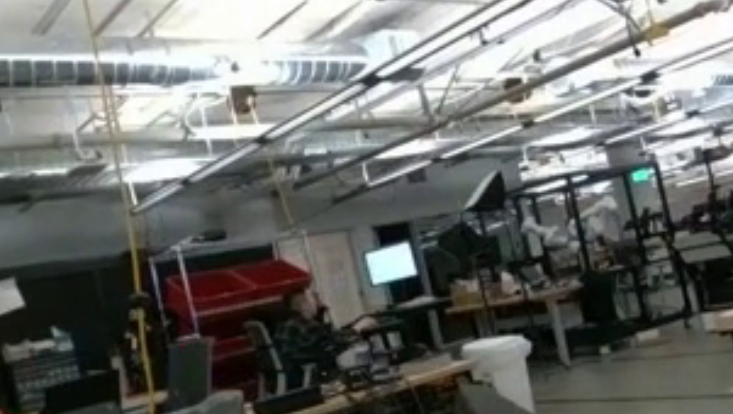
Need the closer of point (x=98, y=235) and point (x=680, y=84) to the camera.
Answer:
Point (x=98, y=235).
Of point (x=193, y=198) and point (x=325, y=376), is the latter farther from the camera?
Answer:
No.
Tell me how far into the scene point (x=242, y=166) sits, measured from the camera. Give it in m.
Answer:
5.26 m.
